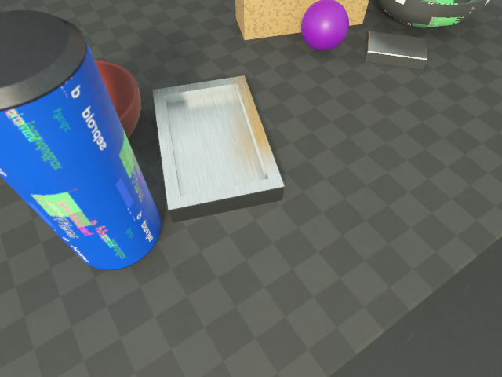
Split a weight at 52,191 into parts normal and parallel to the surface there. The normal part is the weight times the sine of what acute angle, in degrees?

0

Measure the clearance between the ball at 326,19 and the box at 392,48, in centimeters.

2

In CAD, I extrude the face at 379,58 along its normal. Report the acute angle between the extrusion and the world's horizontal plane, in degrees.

0

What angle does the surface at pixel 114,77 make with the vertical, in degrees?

10

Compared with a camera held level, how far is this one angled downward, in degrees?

56

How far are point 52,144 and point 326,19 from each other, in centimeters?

26

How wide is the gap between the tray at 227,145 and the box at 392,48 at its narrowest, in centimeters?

12

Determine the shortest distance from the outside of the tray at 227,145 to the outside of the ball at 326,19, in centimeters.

8

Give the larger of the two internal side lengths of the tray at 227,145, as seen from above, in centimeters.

10

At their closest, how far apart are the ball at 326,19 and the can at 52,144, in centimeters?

20

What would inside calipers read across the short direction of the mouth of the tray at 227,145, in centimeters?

6

